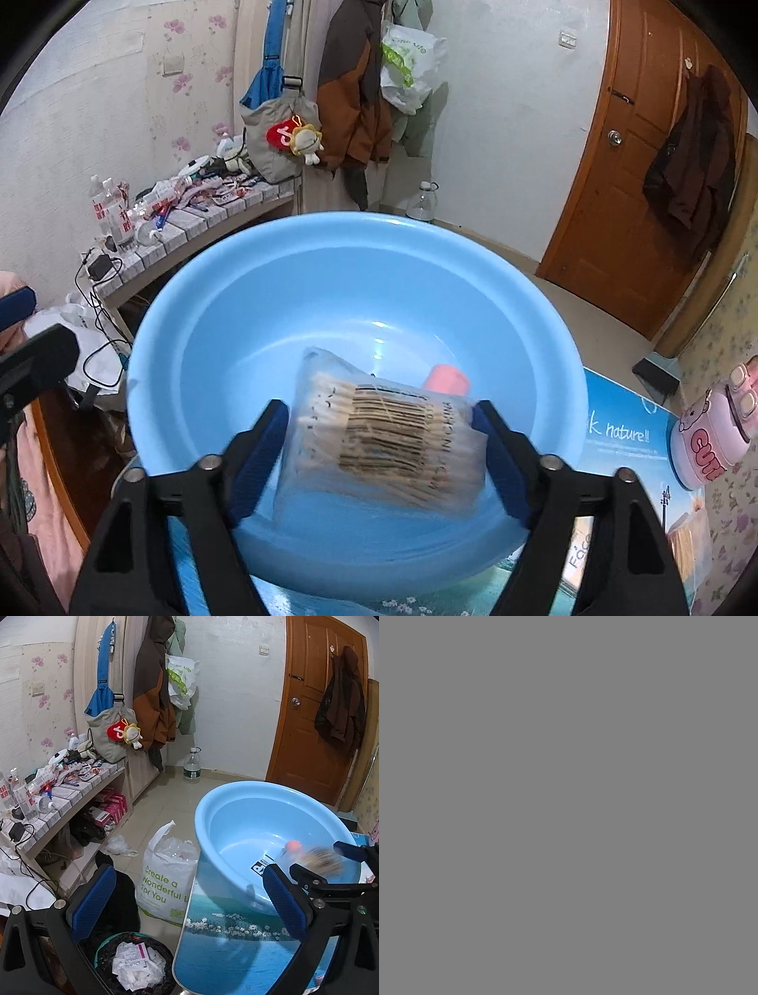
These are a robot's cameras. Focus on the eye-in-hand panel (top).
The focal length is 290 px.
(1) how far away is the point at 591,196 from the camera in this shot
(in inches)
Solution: around 40.4 inches
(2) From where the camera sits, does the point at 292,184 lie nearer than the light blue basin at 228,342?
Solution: no
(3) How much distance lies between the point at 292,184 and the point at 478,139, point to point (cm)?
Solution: around 94.0 centimeters
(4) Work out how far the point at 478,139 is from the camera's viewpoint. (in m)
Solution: around 1.169 meters
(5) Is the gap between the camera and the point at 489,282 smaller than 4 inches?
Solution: no
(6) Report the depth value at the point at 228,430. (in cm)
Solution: around 16.2 centimeters
